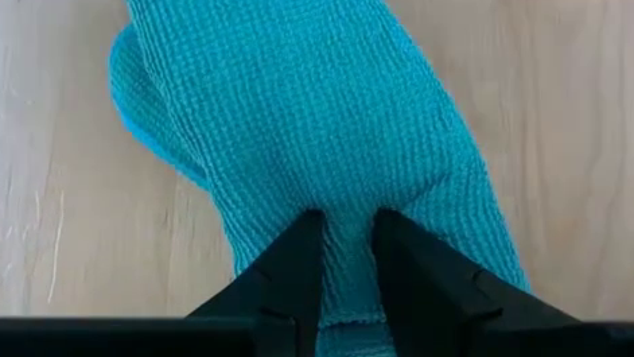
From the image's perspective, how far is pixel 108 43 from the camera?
0.412 ft

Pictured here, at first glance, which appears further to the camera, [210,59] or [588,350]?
[210,59]

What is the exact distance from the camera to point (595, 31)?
0.100 m

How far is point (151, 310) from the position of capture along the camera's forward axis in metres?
0.112

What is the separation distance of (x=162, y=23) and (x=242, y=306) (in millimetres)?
77

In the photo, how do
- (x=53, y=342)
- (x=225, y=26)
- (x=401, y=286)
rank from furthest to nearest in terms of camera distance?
(x=225, y=26), (x=401, y=286), (x=53, y=342)

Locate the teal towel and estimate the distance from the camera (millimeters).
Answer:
[304, 93], 101 millimeters

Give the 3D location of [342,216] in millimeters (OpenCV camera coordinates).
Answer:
(6, 8, 97)

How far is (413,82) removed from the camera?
0.324ft

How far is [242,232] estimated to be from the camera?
99 mm

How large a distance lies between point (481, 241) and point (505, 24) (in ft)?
0.173

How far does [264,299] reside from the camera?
0.064 metres

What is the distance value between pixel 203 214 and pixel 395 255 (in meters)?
0.050

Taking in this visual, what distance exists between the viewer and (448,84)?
10.5 cm

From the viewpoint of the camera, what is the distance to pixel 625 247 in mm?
93

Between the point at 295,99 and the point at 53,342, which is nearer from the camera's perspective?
the point at 53,342

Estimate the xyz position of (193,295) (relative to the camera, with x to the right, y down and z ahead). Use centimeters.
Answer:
(-3.2, 3.0, 11.1)

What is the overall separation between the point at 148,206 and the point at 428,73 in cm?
7.9
